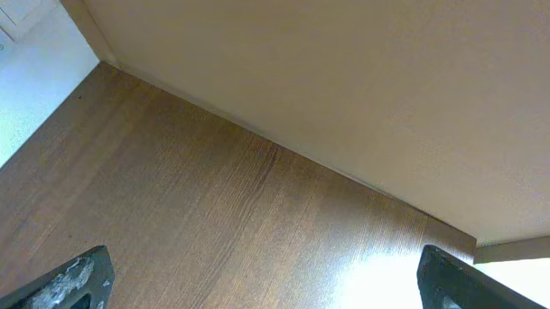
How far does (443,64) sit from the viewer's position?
0.270m

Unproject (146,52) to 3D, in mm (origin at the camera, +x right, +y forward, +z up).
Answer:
(-218, 491, 173)

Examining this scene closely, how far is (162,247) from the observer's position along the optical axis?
467 millimetres

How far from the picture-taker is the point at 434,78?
286mm

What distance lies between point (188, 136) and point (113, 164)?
139mm

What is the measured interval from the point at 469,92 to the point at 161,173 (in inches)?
18.14

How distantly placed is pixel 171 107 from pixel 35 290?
537 mm

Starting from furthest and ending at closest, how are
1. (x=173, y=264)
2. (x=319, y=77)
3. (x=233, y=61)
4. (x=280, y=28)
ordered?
(x=173, y=264), (x=233, y=61), (x=319, y=77), (x=280, y=28)

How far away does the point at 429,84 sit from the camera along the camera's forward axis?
0.966 feet

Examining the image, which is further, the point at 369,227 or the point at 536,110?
the point at 369,227

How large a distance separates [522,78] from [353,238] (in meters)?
0.339

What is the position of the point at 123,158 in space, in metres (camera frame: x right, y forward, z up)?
(-0.272, 0.518, -0.007)

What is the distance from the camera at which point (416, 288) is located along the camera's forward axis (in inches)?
3.52

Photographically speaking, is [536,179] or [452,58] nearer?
[452,58]

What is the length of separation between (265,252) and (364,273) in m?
0.168

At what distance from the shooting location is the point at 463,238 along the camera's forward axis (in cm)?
52.9

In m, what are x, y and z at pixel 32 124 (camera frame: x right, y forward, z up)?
(-0.436, 0.512, 0.055)

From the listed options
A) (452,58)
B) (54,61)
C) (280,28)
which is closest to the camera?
(452,58)

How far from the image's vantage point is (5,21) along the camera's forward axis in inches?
15.53

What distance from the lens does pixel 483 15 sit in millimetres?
222

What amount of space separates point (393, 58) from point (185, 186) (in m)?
0.381

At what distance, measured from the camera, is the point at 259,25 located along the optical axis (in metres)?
0.328

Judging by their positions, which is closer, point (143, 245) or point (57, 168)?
point (143, 245)
